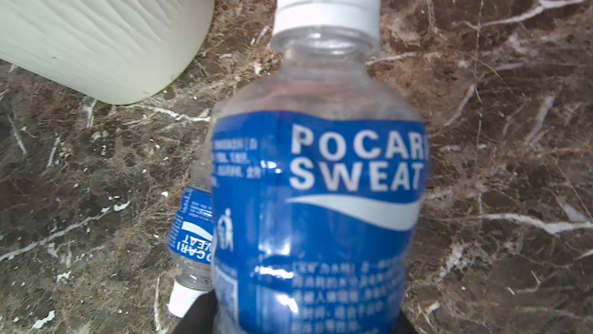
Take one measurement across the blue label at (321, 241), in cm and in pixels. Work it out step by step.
True size ≈ 4.4 cm
Endpoints: (214, 233), (407, 248)
Apparent size = √((407 − 214)² + (248 − 233)²) = 194 px
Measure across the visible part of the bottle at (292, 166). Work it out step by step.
True size ≈ 5.0 cm
Endpoints: (213, 166), (427, 166)
Apparent size = 427 − 213 = 214 px
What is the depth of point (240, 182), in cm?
6.3
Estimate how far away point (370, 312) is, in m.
0.061
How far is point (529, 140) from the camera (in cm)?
22.2
